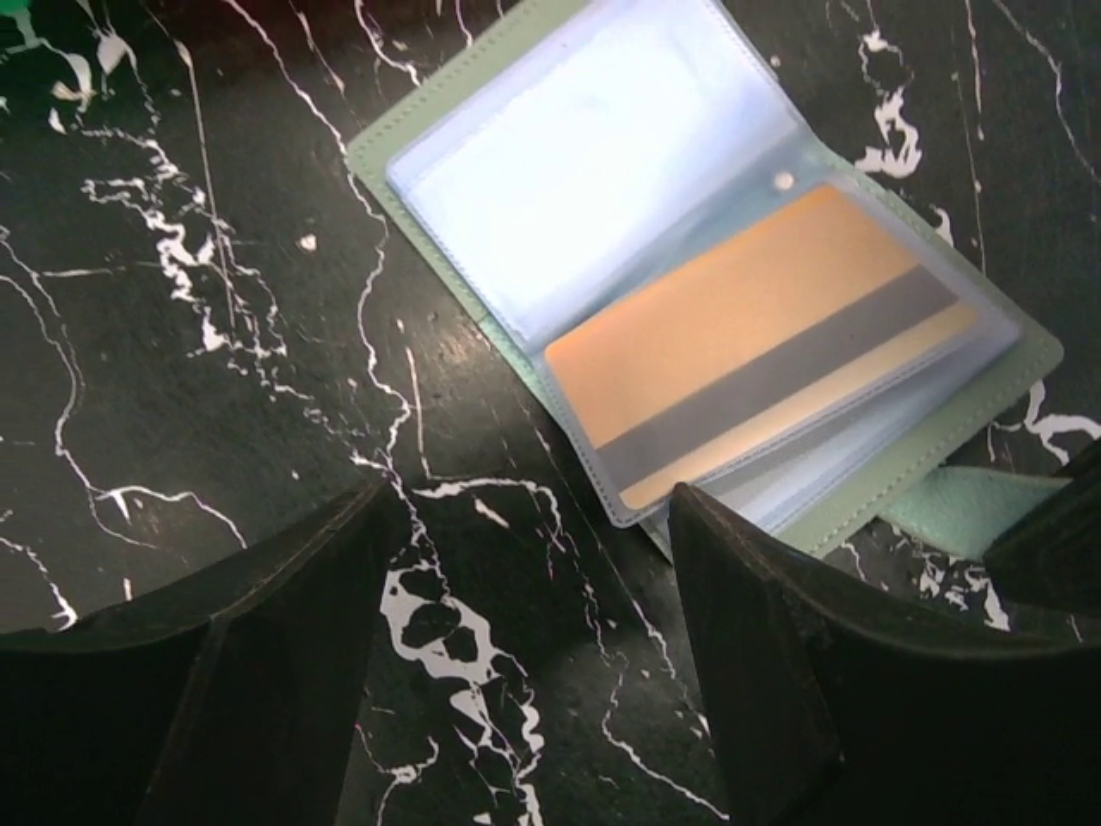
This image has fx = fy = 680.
which way would the tan-orange credit card have to go, left or right, to be in the middle of the frame horizontally?
left

Without touching the camera, which way should the card holder @ x=735, y=319 be moved sideways so that it's centred horizontally in the frame?
left

